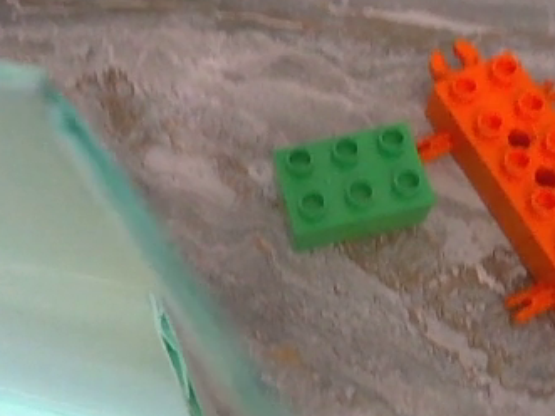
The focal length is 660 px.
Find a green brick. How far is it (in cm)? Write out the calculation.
Position in the image: (354, 183)
Edges: (282, 201), (425, 171)
Size in the image = √((425 − 282)² + (201 − 171)²) = 146 px
Physical size ≈ 4.8 cm
Distance = focal length × physical size ÷ size in the image = 660 × 4.8 ÷ 146 = 21.7 cm
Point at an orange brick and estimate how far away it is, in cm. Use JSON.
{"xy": [547, 193], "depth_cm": 21.0}
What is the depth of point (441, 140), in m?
0.236
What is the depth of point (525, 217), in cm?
21.1
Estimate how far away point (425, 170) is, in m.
0.240
